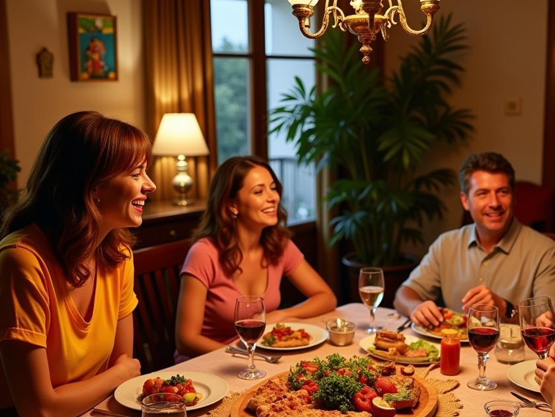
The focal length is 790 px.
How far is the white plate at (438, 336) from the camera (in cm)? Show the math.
Endpoints: (412, 331), (467, 336)
Actual size ≈ 16.7 cm
Size in pixels = sqrt((467 - 412)^2 + (336 - 331)^2) = 55 px
Depth = focal length * actual size / size in pixels = 790 * 16.7 / 55 = 239.9 cm
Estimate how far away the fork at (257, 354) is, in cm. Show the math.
Endpoints: (225, 349), (279, 360)
Actual size ≈ 15.6 cm
Size in pixels = sqrt((279 - 225)^2 + (360 - 349)^2) = 55 px
Depth = focal length * actual size / size in pixels = 790 * 15.6 / 55 = 224.1 cm
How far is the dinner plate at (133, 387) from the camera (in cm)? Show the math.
Endpoints: (115, 389), (229, 391)
Actual size ≈ 27.2 cm
Size in pixels = sqrt((229 - 115)^2 + (391 - 389)^2) = 114 px
Depth = focal length * actual size / size in pixels = 790 * 27.2 / 114 = 188.5 cm
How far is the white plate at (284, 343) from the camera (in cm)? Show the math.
Endpoints: (260, 338), (328, 338)
Actual size ≈ 20.2 cm
Size in pixels = 328 - 260 = 68 px
Depth = focal length * actual size / size in pixels = 790 * 20.2 / 68 = 234.7 cm
